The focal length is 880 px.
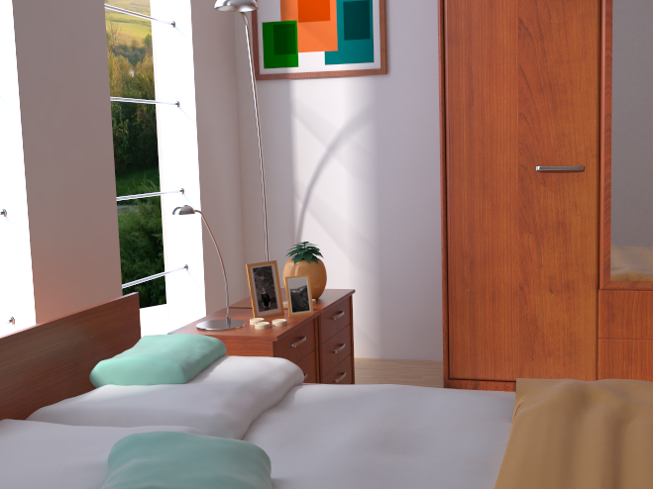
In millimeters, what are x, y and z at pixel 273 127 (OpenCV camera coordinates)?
(-249, -558, 4202)

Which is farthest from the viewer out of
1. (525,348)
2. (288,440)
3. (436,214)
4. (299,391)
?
(436,214)

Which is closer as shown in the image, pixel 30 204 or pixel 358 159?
pixel 30 204

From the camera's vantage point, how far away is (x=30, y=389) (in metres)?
2.32

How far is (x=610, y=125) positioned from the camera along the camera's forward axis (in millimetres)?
3307

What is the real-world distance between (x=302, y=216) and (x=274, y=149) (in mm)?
343

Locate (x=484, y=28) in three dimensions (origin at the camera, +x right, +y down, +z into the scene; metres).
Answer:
(0.61, -0.84, 3.41)

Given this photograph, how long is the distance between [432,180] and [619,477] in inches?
94.1

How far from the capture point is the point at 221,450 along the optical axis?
1.74 meters

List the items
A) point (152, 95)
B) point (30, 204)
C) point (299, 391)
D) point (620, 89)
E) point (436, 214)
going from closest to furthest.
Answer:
point (299, 391) → point (30, 204) → point (620, 89) → point (436, 214) → point (152, 95)

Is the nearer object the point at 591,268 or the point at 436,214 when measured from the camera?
the point at 591,268

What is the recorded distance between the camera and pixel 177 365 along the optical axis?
234cm

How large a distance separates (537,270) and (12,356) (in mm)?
2032

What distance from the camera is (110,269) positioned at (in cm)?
316

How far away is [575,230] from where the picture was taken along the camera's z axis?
3.39 meters

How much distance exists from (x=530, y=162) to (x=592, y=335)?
28.4 inches

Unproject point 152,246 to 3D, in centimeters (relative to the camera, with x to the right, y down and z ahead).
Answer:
(-117, 2, 598)

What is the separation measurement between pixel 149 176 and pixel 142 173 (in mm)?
58

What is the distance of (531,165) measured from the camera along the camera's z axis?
3.41 meters

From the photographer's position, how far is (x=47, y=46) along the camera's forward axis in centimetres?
281

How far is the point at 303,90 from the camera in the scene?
4139mm

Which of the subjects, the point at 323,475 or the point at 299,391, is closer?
the point at 323,475

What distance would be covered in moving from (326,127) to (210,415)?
2270mm
